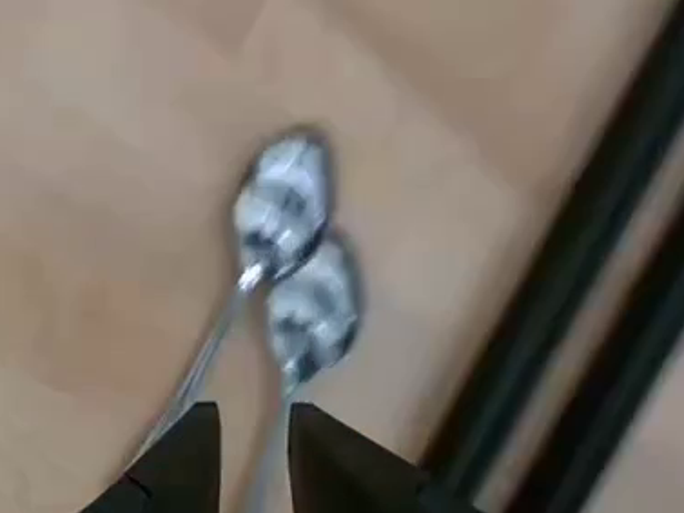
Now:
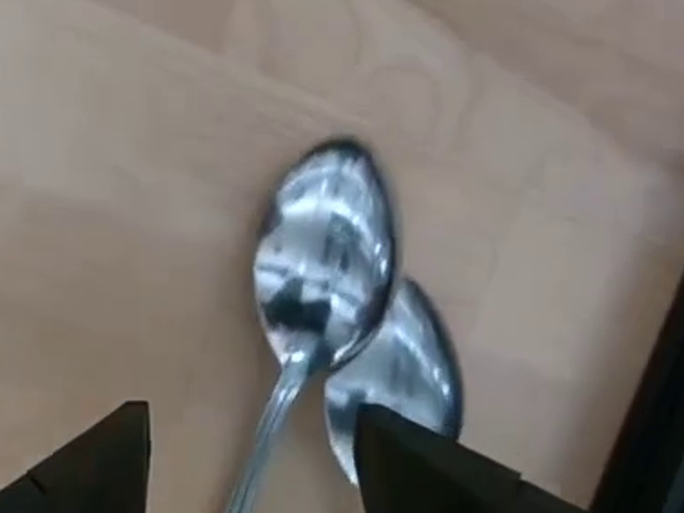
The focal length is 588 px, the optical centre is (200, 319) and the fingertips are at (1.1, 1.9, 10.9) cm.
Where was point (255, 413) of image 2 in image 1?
[221, 302]
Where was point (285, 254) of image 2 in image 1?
[257, 197]
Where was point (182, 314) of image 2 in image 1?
[180, 226]
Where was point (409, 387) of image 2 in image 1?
[326, 307]
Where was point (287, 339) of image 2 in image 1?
[250, 256]
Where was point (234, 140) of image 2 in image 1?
[236, 115]
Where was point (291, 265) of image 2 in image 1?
[260, 204]
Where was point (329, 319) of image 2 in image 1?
[279, 246]
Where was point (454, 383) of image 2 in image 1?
[358, 315]
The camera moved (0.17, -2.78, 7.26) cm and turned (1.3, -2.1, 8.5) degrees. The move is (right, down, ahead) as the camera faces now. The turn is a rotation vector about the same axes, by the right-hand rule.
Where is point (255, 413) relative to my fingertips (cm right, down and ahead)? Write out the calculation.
Same point in image 1: (221, 302)
Lens distortion: small
With the camera's turn undone = (221, 302) rotated by (-1.3, 2.1, -8.5) degrees = (241, 311)
Parallax in y = 311 - 413 = -102 px
Pixels from centre = 311 - 319 = -8 px
Depth = (focal length · move down - pixels from centre · move ahead) / parallax = (588 · (-2.78) - (-8) · 7.26) / (-102) = (-1634.64 - (-58.08)) / (-102) = -1576.56 / (-102) = 15.5 cm
Right of the camera = (x - centre x) · depth / focal length = (255 - 200) · 15.5 / 588 = 1.4 cm
Down from the camera = (y - centre y) · depth / focal length = (413 - 319) · 15.5 / 588 = 2.5 cm
From the fingertips = (right, down, depth) - fingertips = (1.4, 2.5, 15.5) - (1.1, 1.9, 10.9) = (0.3, 0.6, 4.6) cm
If I closed now, would that point be between the fingertips? no
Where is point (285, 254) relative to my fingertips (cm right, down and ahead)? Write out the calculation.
Same point in image 1: (257, 197)
Lens distortion: small
With the camera's turn undone = (257, 197) rotated by (-1.3, 2.1, -8.5) degrees = (261, 202)
Parallax in y = 202 - 254 = -52 px
Pixels from centre = 202 - 319 = -117 px
Depth = (focal length · move down - pixels from centre · move ahead) / parallax = (588 · (-2.78) - (-117) · 7.26) / (-52) = (-1634.64 - (-849.42)) / (-52) = -785.22 / (-52) = 15.1 cm
Right of the camera = (x - centre x) · depth / focal length = (285 - 200) · 15.1 / 588 = 2.2 cm
Down from the camera = (y - centre y) · depth / focal length = (254 - 319) · 15.1 / 588 = -1.7 cm
From the fingertips = (right, down, depth) - fingertips = (2.2, -1.7, 15.1) - (1.1, 1.9, 10.9) = (1.1, -3.6, 4.2) cm
If I closed now, would that point be between the fingertips? no
